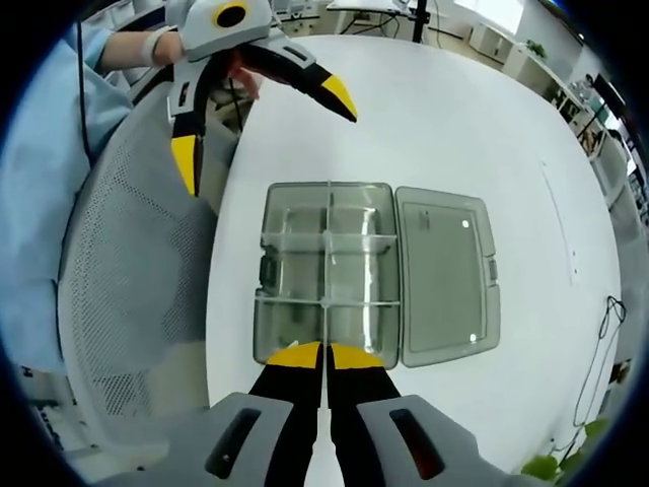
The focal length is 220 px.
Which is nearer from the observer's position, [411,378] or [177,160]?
[177,160]

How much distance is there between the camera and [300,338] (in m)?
0.19

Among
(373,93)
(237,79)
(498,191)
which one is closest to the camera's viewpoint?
(237,79)

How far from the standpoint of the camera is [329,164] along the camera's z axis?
248 millimetres

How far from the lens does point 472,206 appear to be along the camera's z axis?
192 millimetres

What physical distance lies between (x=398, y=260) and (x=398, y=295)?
1.17 inches

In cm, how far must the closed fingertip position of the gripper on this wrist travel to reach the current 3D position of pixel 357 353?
3.6

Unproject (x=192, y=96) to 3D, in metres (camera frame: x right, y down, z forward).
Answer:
(-0.105, -0.119, 0.113)

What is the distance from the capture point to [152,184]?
183 millimetres

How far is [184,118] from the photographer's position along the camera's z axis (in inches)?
4.54

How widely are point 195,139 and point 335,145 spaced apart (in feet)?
0.59

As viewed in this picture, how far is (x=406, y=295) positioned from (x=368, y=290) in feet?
0.14

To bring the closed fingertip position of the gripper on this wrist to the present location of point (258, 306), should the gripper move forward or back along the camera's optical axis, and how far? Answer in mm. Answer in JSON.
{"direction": "forward", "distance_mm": 35}

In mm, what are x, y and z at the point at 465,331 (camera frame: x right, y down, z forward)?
(134, 79, 161)

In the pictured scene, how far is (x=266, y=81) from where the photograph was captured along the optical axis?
32.2 cm

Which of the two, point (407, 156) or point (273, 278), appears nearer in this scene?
point (273, 278)

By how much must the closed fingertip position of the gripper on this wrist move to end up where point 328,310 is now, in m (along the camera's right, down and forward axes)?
(-0.001, -0.002, 0.073)

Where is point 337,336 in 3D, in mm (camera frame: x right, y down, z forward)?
(11, 84, 192)

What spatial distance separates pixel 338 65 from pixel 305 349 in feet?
1.61

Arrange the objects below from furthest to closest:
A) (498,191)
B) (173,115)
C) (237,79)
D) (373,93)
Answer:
(373,93) → (498,191) → (237,79) → (173,115)

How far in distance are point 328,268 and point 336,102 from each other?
6.13 inches

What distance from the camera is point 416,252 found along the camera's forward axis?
18.3cm

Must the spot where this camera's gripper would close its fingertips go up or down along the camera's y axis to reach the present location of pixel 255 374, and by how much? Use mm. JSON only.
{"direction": "down", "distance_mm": 69}

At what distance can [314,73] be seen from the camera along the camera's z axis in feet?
0.47

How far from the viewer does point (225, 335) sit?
0.20 m

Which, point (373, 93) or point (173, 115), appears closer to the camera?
point (173, 115)

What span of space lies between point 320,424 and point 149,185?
0.32 metres
